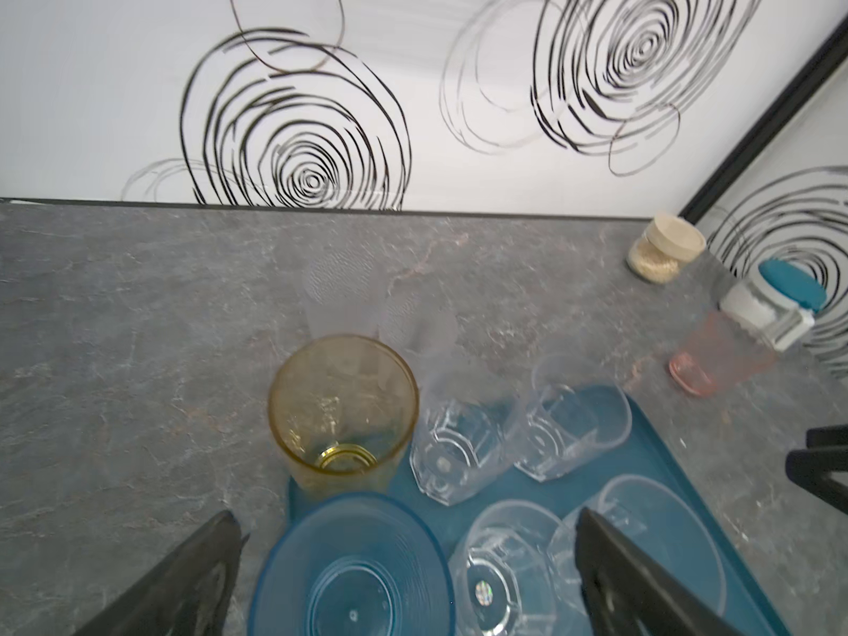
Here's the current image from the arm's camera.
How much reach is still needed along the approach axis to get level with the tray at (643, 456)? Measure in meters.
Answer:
0.213 meters forward.
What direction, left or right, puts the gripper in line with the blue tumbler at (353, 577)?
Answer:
From what I can see, left.
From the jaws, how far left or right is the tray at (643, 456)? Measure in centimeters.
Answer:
25.0 centimeters right, more or less.
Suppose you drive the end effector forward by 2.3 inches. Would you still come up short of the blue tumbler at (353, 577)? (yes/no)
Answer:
yes
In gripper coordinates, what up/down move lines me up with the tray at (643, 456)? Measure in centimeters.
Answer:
It's 19.7 centimeters down in the gripper's frame.
